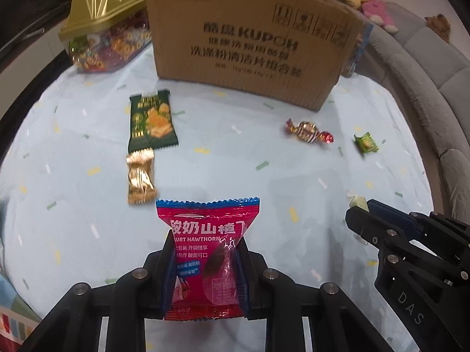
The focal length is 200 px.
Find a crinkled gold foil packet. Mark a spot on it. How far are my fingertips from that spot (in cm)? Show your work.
Where the fingertips would meet: pixel (204, 237), depth ≈ 13.1 cm
Crinkled gold foil packet: pixel (140, 177), depth ≈ 18.2 cm
Forward = object depth - fingertip depth = 18.2 - 13.1 = 5.1 cm
Right of the fingertips ≈ -6.0 cm
Down from the fingertips ≈ -4.1 cm
Straight-line distance = √(forward² + right² + down²) = √(5.1² + (-6.0)² + (-4.1)²) = 8.9 cm
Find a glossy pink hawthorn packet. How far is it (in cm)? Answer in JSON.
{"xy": [207, 247], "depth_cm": 9.5}
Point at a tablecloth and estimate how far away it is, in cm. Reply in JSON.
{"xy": [75, 191], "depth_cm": 18.3}
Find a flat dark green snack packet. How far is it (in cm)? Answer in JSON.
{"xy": [152, 122], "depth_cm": 20.8}
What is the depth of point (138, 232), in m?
0.17
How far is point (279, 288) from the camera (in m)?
0.07
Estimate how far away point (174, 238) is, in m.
0.10
